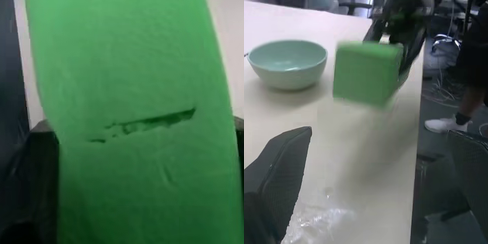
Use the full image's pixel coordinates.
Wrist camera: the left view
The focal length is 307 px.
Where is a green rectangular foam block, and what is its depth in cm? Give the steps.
Location: (129, 102)
Opposite edges: (42, 105), (227, 83)
Size in pixels = √((227 - 42)² + (105 - 83)²) = 186 px
Actual size ≈ 4.4 cm
Depth = focal length · actual size / size in pixels = 307 · 4.4 / 186 = 7.3 cm
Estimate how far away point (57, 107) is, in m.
0.071
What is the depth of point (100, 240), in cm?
6.6
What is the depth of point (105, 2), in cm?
7.0
